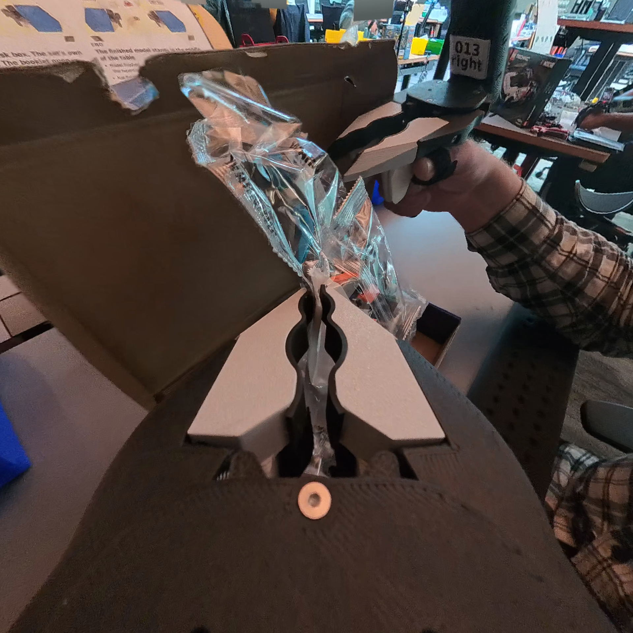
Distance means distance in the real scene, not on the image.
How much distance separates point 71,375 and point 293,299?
15.12 inches

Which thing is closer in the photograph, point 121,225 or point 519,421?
point 121,225

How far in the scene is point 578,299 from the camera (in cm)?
34.2

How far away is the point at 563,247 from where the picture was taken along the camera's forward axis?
323mm

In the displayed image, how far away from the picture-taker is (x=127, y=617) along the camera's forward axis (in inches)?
1.46

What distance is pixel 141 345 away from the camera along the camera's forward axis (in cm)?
22.2

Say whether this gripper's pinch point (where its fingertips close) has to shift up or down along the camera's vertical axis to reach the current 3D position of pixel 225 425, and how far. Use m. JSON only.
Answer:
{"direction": "down", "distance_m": 0.043}

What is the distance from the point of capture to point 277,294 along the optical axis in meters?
0.37

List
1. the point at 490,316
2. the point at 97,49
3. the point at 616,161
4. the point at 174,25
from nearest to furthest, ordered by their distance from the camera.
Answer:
the point at 97,49, the point at 174,25, the point at 490,316, the point at 616,161

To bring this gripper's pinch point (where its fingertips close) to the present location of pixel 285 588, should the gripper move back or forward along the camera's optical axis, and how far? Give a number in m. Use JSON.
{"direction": "back", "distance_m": 0.112}

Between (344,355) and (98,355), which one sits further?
(98,355)

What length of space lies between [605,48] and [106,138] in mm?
3122

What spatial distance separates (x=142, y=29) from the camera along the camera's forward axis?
0.30 meters

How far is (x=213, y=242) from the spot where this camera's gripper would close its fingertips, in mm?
131

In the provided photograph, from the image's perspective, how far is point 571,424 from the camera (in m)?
1.06

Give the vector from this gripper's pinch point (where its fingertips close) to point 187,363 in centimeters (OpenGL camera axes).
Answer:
(-14.1, -6.7, -13.7)

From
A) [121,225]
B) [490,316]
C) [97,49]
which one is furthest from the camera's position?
[490,316]

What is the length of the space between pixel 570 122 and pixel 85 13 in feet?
7.02

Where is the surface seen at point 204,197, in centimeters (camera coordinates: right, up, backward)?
(-8.5, 9.0, -20.2)

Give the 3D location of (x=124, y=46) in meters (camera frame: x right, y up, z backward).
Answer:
(-0.209, 0.294, -0.289)

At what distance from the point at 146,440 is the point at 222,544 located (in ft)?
0.11

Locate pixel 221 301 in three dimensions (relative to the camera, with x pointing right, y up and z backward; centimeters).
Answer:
(-10.2, 1.6, -28.6)

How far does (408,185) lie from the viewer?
10.54 inches

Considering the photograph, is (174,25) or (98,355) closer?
(98,355)

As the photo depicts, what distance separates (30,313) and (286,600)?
1.830 feet

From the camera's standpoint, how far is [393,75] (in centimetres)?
27.0

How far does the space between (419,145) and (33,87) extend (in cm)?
23.0
